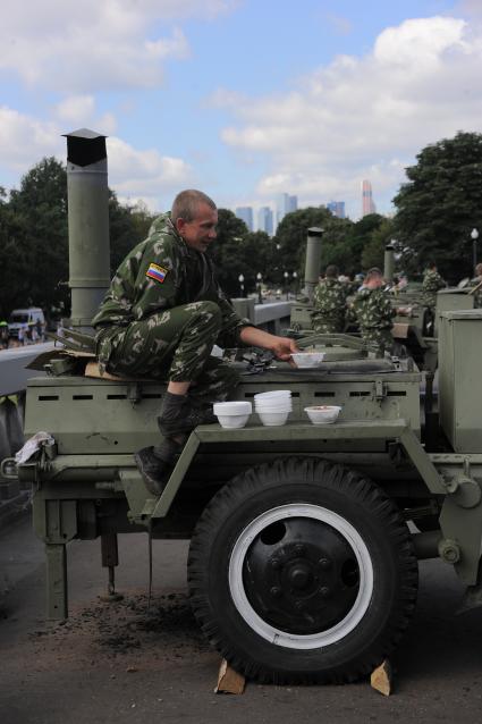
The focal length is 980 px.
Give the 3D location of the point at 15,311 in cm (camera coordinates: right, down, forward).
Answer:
(-1495, -334, 6481)

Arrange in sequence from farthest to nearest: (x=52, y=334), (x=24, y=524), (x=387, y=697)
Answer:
(x=24, y=524) > (x=52, y=334) > (x=387, y=697)

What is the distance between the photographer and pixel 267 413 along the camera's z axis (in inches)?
165

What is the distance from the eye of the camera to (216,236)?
4723 mm

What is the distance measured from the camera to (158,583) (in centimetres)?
598

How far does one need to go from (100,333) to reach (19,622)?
5.80 feet

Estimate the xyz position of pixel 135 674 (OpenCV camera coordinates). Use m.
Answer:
(-0.48, 1.42, 4.45)

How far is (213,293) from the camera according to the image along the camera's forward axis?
16.0 feet

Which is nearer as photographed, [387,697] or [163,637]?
[387,697]

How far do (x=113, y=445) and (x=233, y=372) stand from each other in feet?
2.15

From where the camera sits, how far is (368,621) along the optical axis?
13.6ft

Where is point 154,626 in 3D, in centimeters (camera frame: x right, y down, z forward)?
(-45, 140, 516)

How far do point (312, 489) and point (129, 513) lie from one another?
34.7 inches

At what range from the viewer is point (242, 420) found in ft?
13.7

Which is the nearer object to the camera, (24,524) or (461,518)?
(461,518)

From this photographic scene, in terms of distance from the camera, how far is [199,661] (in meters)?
4.62

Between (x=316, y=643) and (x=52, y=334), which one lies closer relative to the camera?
(x=316, y=643)

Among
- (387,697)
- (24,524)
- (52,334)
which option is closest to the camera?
(387,697)

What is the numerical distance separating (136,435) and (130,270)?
0.78 metres

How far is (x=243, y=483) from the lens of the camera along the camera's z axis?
4219mm

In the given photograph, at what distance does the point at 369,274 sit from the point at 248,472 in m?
9.44

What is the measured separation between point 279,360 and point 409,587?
1.49 m

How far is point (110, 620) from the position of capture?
208 inches
